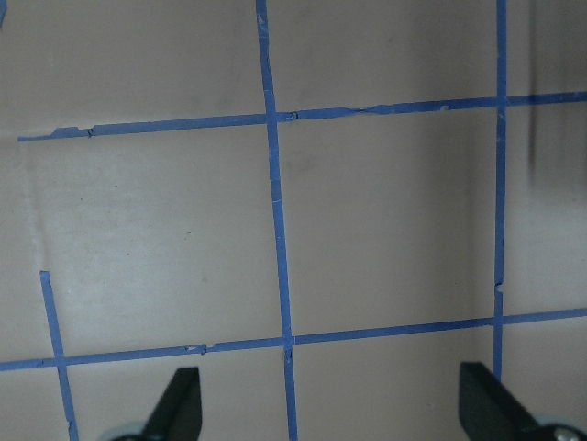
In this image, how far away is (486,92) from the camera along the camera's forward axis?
17.23 inches

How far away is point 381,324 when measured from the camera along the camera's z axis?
1.550ft

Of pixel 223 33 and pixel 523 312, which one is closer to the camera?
pixel 223 33

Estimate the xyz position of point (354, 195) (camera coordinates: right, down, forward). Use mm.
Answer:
(62, -27, 447)

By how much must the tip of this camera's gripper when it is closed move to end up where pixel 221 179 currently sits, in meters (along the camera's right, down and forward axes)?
(-0.088, -0.100, 0.277)

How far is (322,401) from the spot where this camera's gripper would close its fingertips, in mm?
356

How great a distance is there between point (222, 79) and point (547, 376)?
1.612 feet

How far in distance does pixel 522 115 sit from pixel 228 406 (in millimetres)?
446

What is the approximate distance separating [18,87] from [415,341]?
48.6 cm

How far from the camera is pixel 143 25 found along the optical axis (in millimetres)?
410

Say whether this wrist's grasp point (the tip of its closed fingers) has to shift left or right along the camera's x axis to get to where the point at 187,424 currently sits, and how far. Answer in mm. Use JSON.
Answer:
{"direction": "left", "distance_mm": 44}

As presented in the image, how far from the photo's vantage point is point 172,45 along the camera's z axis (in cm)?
41.4

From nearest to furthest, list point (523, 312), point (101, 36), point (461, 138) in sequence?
point (101, 36), point (461, 138), point (523, 312)

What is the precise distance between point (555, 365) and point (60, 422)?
56.5 centimetres

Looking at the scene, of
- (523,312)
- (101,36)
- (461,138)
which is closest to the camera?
(101,36)

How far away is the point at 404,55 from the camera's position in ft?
1.403

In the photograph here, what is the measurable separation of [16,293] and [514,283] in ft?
1.755

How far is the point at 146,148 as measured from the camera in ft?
1.403

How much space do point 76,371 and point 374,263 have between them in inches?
13.51

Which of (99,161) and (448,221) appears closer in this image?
(99,161)

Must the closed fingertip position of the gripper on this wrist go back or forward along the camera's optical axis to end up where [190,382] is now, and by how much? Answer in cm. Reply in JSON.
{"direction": "back", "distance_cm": 2.7}

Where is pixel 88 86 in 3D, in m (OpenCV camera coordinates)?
(-0.202, -0.130, 0.415)

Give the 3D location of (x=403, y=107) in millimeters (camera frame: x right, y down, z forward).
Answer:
(110, -116, 436)

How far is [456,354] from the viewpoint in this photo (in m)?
0.483

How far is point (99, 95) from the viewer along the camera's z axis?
1.368ft

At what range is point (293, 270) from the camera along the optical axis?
45.7 cm

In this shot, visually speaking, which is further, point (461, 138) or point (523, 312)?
point (523, 312)
